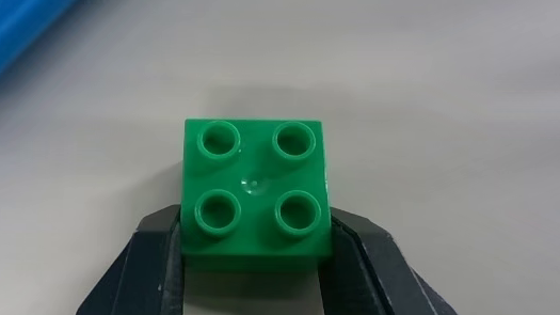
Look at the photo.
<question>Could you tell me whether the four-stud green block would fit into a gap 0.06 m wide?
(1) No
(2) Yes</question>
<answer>2</answer>
